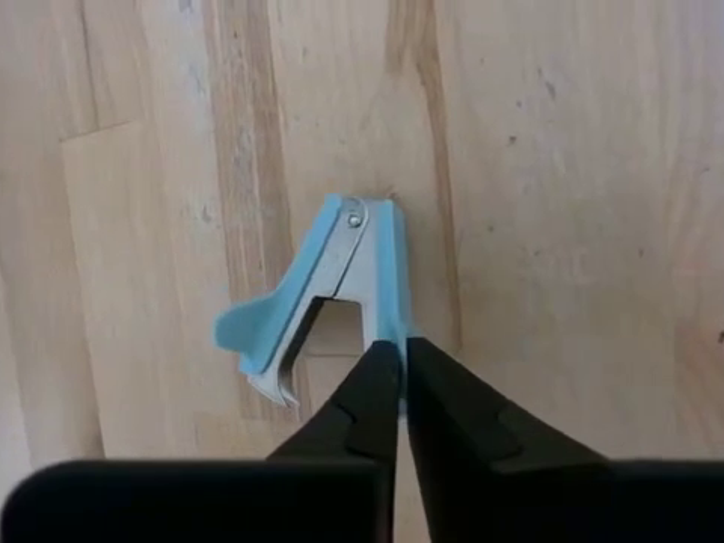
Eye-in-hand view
Question: For this image, is point 569,251 less than 220 mm away from the camera?
Answer: Yep.

Question: what is distance of the blue remover seen at 315,303 to the camera
I need it in mm.
Answer: 124

Question: Find the distance between point 518,442 and the camera. I need it in mm.
Answer: 62

Question: How long would a straight line from point 204,50 to the blue remover seen at 315,303 be (mm)?
Answer: 86

Question: please estimate depth for point 50,122
I need it in mm.
Answer: 174

